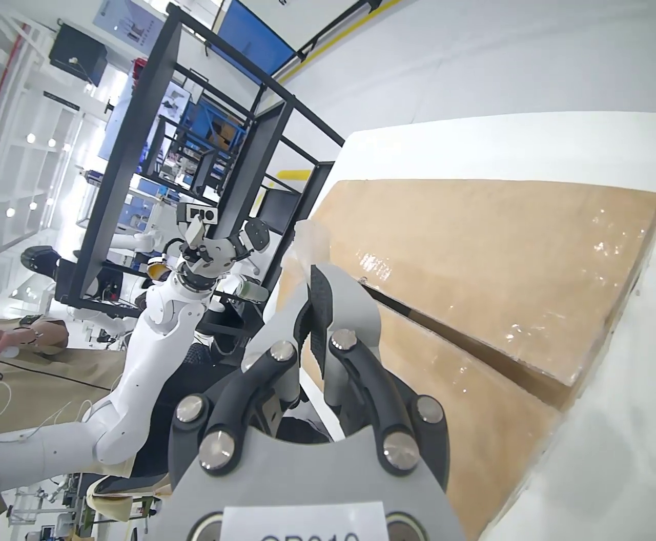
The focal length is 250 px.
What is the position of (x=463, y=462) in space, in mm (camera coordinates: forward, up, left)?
(149, -123, -86)

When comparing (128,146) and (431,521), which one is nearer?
(431,521)

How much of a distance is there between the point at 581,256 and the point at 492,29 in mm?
1750

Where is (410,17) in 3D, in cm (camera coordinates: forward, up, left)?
(173.7, 188.1, -64.0)

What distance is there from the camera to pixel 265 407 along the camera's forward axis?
73mm

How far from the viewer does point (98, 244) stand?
24.54 inches

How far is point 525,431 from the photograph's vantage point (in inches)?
5.09

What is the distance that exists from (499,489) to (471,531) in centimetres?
3.0

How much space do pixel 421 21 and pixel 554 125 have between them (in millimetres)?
2066

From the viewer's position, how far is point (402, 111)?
58.39 inches

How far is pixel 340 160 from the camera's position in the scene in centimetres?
68.8

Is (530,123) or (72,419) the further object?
(72,419)

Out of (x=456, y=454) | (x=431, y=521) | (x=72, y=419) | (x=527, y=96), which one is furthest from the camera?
(x=527, y=96)

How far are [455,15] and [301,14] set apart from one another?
1994mm

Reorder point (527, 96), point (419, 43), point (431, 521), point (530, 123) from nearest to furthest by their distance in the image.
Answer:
point (431, 521)
point (530, 123)
point (527, 96)
point (419, 43)

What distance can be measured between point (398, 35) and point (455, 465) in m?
2.529

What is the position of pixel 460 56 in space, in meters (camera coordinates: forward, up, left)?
(1.271, 1.149, -0.738)

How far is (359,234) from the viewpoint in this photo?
287 mm

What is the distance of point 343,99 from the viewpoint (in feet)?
6.809

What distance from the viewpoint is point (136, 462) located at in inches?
23.34

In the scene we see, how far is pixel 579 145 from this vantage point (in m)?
0.276

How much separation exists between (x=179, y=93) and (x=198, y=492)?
3.987 m

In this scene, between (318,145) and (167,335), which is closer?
(167,335)
